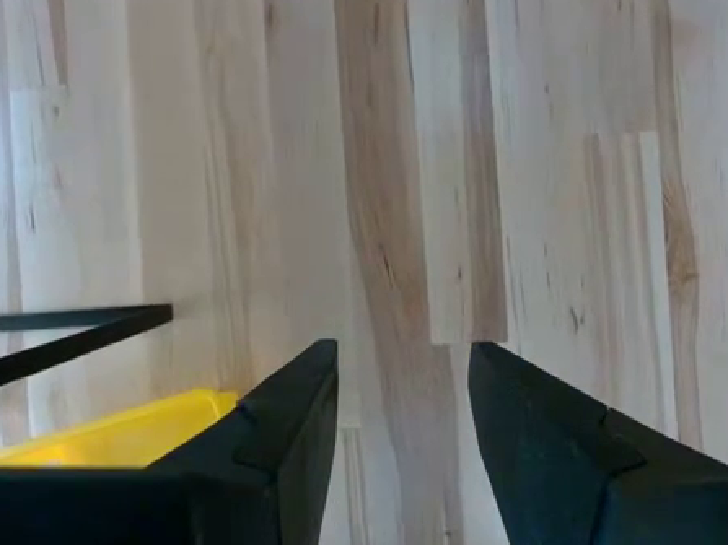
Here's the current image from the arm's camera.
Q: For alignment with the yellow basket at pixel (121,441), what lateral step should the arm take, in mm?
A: 166 millimetres left
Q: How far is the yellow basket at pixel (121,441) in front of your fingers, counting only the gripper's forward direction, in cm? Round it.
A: 18 centimetres
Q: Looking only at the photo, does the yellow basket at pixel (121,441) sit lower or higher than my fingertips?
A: lower
